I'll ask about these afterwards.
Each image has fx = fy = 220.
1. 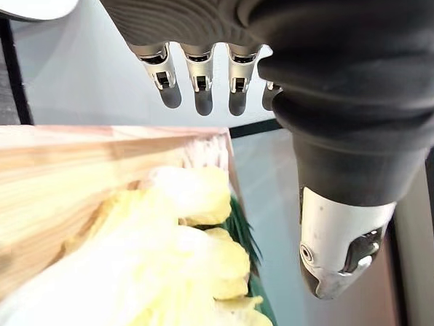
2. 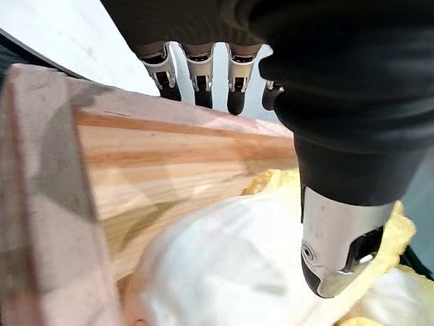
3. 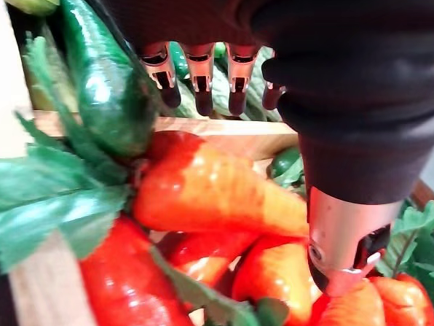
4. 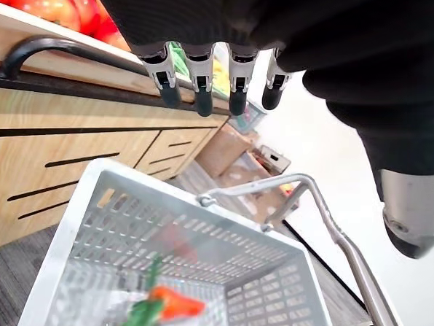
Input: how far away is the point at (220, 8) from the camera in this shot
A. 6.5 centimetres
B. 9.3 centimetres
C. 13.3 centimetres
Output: A.
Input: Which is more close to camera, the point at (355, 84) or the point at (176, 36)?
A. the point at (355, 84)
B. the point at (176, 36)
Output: A.
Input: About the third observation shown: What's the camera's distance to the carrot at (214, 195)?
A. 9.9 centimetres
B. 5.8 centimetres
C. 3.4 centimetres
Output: A.
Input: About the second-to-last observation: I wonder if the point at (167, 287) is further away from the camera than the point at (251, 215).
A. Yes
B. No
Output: B.
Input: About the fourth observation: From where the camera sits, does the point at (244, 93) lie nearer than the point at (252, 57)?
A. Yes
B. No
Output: B.
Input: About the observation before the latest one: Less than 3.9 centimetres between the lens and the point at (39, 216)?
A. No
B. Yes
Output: A.
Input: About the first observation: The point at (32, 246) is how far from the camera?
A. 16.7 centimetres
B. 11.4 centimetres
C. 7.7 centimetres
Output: B.
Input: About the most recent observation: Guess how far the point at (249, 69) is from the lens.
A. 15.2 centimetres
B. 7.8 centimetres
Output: A.
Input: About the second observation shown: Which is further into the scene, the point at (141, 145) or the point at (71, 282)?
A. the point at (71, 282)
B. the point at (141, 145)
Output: B.
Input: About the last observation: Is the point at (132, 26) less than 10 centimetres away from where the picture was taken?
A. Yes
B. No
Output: A.
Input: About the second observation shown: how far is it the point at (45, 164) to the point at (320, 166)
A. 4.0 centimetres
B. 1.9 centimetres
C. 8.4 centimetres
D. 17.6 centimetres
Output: C.
